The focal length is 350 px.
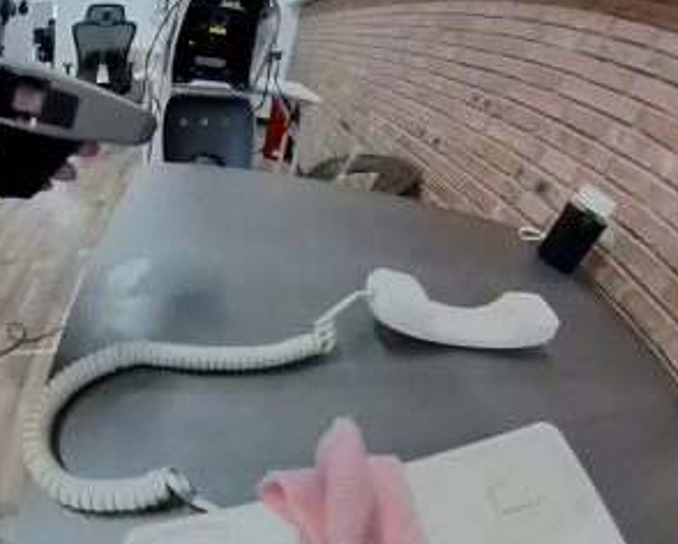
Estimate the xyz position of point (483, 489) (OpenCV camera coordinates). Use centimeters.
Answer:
(6.3, 8.9, 12.0)

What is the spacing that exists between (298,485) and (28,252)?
6.497ft

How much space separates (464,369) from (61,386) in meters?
0.289

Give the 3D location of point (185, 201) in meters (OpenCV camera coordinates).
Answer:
(-0.178, -0.089, 0.406)

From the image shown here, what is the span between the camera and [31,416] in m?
0.133

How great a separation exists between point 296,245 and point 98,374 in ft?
0.781

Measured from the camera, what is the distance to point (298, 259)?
1.153 feet

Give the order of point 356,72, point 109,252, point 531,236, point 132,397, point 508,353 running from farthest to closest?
1. point 356,72
2. point 531,236
3. point 508,353
4. point 109,252
5. point 132,397

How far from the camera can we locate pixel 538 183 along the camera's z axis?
80.2 centimetres

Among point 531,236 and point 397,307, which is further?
point 531,236

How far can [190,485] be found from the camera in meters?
0.136

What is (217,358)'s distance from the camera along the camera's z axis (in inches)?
8.01

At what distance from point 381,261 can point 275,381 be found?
0.221 meters

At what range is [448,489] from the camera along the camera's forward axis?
119 millimetres

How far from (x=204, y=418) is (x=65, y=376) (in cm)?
8.4

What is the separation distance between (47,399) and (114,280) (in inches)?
5.15

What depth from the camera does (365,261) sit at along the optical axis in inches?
15.26

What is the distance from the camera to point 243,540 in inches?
3.90

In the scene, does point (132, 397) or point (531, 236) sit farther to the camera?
point (531, 236)

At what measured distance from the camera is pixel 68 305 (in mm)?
1187

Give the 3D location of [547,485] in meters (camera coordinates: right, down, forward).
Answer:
(0.096, 0.090, 0.121)

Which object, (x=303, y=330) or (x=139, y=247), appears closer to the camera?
(x=303, y=330)

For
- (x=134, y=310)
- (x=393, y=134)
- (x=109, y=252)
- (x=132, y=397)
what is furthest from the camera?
(x=393, y=134)
